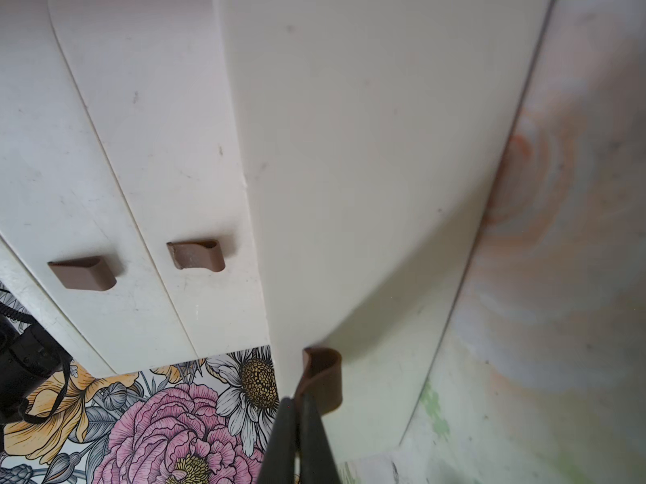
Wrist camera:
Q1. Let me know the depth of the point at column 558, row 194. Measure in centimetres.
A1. about 7.1 centimetres

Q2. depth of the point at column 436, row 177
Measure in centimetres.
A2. about 8.1 centimetres

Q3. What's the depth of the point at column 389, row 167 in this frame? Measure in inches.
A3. about 2.9 inches

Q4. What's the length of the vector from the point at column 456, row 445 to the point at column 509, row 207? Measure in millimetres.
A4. about 102 millimetres

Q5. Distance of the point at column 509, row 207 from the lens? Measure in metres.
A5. about 0.084 metres

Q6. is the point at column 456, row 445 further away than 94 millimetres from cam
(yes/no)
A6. yes

